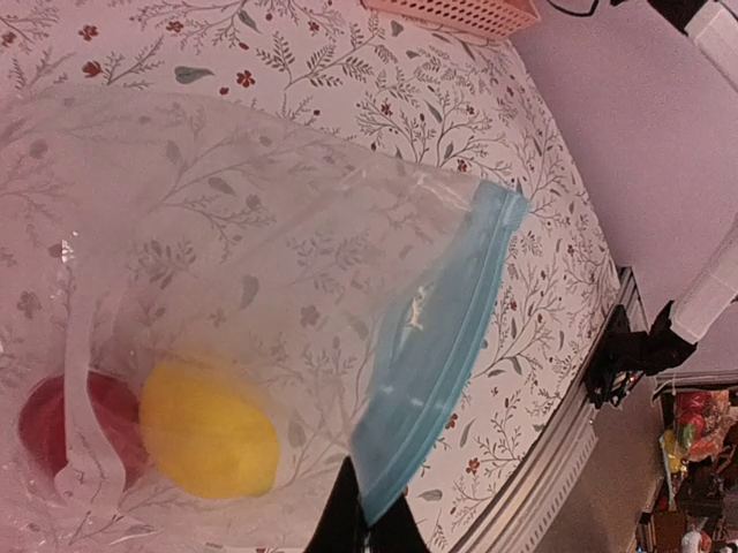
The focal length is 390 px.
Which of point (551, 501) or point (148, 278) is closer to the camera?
point (148, 278)

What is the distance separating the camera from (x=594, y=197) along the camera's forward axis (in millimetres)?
644

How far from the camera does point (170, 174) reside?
0.804ft

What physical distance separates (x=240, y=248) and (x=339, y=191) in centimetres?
9.8

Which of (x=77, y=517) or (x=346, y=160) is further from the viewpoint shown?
(x=346, y=160)

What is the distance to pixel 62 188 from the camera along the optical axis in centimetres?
20.2

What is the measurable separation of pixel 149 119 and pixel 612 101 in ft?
2.193

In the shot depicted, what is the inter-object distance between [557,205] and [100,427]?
0.580 m

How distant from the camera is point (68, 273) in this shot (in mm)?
199

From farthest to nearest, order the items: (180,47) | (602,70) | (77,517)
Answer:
(602,70) > (180,47) > (77,517)

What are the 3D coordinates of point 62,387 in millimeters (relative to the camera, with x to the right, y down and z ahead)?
(-184, 71, 183)

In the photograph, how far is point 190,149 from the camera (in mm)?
256

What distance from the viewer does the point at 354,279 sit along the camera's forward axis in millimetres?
312

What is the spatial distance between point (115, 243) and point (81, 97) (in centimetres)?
11.6

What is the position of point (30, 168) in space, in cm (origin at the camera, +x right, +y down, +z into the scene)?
(-22.2, -6.8, 18.9)

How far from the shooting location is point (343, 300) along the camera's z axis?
303 mm

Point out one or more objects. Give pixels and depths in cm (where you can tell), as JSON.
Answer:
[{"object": "red fruit", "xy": [52, 426], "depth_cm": 16.9}, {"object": "yellow fruit", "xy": [208, 429], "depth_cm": 19.4}, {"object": "zipper", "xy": [438, 357]}, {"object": "zip-top bag", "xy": [231, 230], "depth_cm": 26.4}]

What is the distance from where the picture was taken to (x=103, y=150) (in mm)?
220
